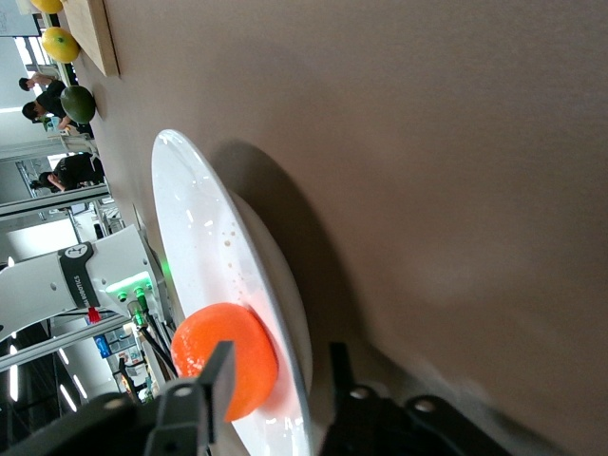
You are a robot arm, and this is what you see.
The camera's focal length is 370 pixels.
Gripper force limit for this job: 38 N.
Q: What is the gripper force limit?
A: The gripper force limit is 38 N.
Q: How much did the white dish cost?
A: I can't tell the dish's price from a photo.
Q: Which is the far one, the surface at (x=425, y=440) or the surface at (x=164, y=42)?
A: The surface at (x=164, y=42).
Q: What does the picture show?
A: A sideways view of a tabletop with a white dish holding a shiny orange object, dark gripper fingers in front, and a robot arm and people in the background.
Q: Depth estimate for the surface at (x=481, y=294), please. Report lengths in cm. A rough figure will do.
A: 9 centimetres.
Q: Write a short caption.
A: A gripper reaches toward a white dish on a brown tabletop in a busy workspace.
